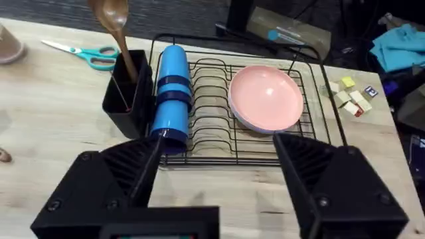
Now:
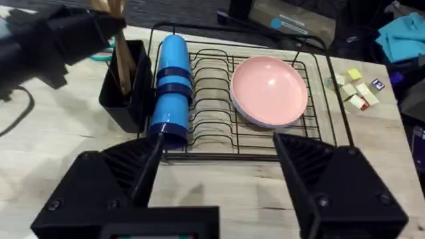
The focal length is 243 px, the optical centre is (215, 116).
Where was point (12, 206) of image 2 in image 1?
[14, 211]
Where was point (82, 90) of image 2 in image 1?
[85, 99]
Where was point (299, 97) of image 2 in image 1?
[294, 103]
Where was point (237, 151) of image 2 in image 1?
[235, 156]
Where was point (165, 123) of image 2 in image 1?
[165, 129]
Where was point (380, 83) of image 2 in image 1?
[373, 91]
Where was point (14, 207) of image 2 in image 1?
[17, 212]
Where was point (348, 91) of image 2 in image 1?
[343, 98]
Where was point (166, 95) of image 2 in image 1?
[166, 102]
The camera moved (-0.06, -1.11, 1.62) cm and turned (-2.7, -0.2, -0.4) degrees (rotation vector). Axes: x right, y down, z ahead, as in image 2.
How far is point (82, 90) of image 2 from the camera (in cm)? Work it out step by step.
Match in image 1: (85, 99)
Lens distortion: small
With the camera's turn undone = (85, 99) rotated by (2.7, 0.2, 0.4) degrees = (86, 87)
Parallax in x = 86 - 82 = 4 px, too small to triangulate
Depth: about 54.3 cm
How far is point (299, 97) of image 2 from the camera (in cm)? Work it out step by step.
Match in image 1: (294, 103)
Lens distortion: small
With the camera's turn undone = (294, 103) rotated by (2.7, 0.2, 0.4) degrees = (295, 92)
Parallax in y = 92 - 97 = -5 px, too small to triangulate
Depth: about 55.8 cm
